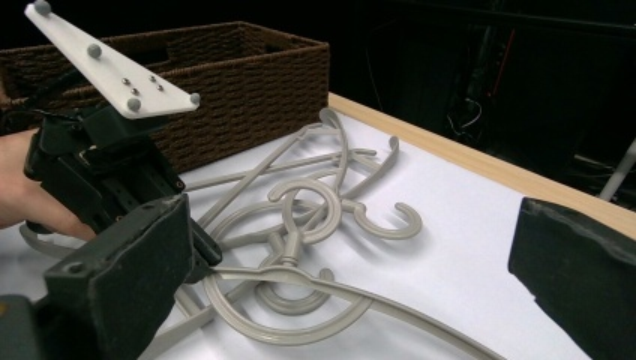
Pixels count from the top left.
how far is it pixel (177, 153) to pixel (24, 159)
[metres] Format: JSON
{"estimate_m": 0.193}

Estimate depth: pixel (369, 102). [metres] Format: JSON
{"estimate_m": 1.606}

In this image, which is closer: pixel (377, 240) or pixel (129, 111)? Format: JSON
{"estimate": "pixel (129, 111)"}

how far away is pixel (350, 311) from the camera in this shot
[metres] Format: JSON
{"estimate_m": 0.214}

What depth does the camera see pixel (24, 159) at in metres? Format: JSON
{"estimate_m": 0.198}

